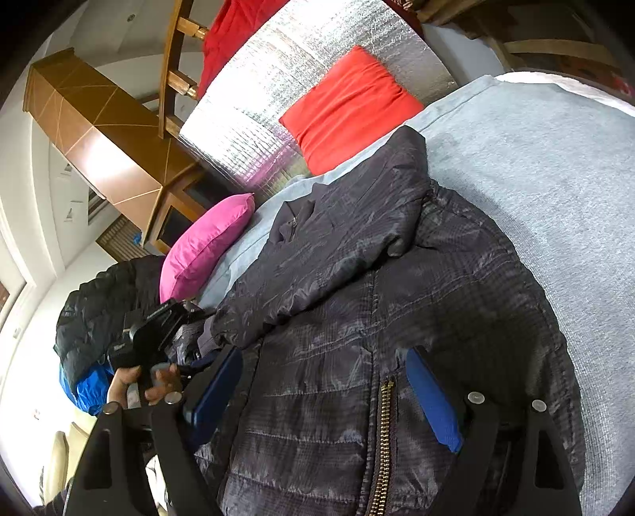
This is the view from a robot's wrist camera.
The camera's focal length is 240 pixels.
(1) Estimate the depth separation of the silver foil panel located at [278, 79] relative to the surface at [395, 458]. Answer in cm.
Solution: 56.5cm behind.
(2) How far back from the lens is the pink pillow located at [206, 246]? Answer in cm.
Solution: 60.3cm, roughly.
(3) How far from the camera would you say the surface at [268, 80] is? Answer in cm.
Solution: Its depth is about 66.3cm.
